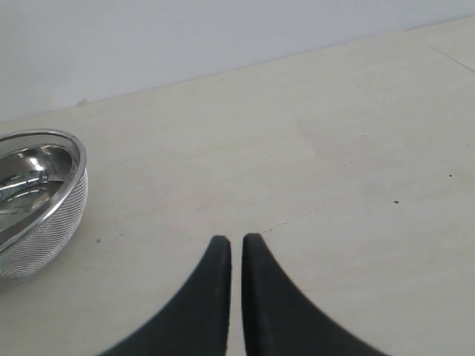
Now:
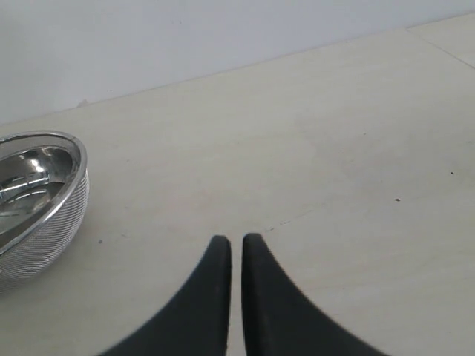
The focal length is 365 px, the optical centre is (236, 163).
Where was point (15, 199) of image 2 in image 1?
[13, 197]
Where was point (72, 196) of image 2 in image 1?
[71, 194]
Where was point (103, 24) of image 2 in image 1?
[103, 23]
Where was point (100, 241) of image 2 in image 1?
[98, 240]
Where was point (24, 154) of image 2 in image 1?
[23, 152]
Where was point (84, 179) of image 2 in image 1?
[83, 178]
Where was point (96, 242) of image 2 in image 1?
[94, 241]
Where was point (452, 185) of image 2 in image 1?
[451, 188]
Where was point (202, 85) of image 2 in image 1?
[201, 86]
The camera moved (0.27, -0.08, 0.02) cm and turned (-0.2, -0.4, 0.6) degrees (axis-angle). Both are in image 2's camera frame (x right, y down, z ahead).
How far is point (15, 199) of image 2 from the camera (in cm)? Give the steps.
Match in image 1: (13, 197)
Lens distortion: small
Corrected for the turn = (13, 197) rotated by (0.2, 0.4, -0.6) degrees = (17, 198)
Disparity in x = 17 - 15 = 2 px, too small to triangulate
Depth by eye: about 40.0 cm
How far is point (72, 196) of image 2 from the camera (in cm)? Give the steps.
Match in image 1: (71, 194)
Lens distortion: small
Corrected for the turn = (71, 194) rotated by (0.2, 0.4, -0.6) degrees = (74, 194)
Disparity in x = 74 - 72 = 2 px, too small to triangulate
Depth by eye: about 33.3 cm
